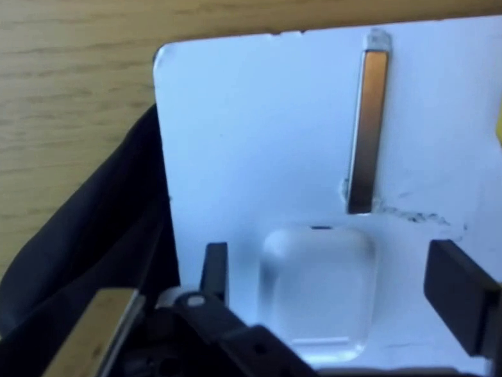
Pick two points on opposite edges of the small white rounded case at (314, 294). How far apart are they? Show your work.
Real size ≈ 4.5 cm
Edges: (258, 291), (374, 299)
Apparent size = √((374 − 258)² + (299 − 291)²) = 116 px
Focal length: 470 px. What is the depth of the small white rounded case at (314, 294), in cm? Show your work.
Distance = focal length × real size / apparent size = 470 × 4.5 / 116 = 18.2 cm
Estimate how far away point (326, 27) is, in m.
0.163
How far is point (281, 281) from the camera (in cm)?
16.8
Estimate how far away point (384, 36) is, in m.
0.160
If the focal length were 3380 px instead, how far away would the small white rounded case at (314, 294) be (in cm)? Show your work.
Distance = focal length × real size / apparent size = 3380 × 4.5 / 116 = 131.1 cm
